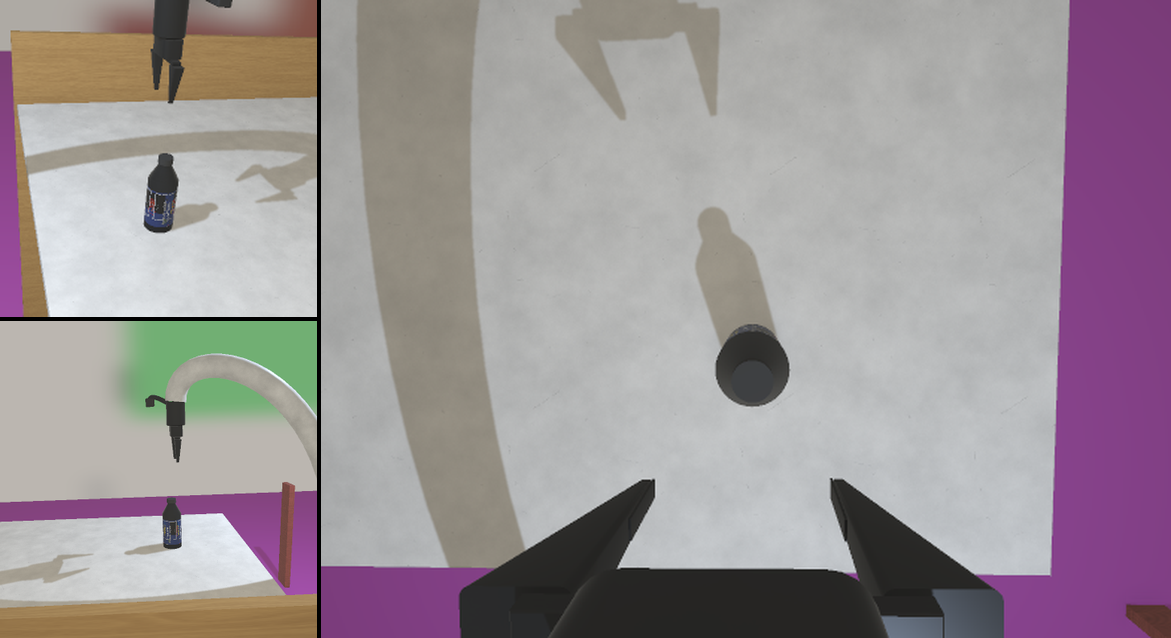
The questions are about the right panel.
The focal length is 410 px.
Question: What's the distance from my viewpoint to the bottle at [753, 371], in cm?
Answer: 29.2 cm

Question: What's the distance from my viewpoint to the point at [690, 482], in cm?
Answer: 46.2 cm

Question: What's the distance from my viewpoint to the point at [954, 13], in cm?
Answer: 43.2 cm

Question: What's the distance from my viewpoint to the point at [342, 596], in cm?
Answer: 147.1 cm

